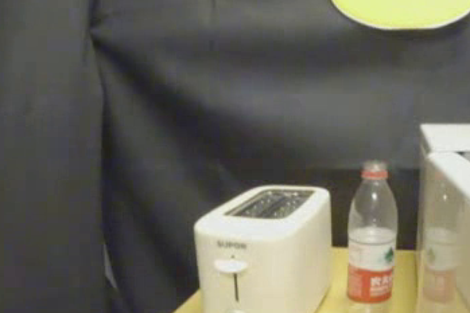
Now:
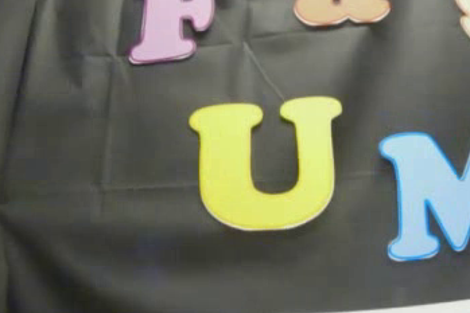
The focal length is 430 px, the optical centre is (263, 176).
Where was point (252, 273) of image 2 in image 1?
[389, 80]
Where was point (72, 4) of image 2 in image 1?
out of view
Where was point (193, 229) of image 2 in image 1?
[319, 31]
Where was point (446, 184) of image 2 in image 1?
out of view
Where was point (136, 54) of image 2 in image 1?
out of view
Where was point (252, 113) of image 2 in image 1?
out of view
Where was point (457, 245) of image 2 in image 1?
out of view
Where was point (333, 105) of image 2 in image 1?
out of view
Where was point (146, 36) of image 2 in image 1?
out of view
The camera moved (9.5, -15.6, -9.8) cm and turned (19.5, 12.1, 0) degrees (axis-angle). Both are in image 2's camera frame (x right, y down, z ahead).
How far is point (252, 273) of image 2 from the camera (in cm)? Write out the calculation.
Same point in image 1: (389, 80)
Lens distortion: too large to triangulate
Depth by eye ≈ 89.1 cm
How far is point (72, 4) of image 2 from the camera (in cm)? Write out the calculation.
Same point in image 1: out of view, so can't triangulate
Depth by eye ≈ 113.7 cm
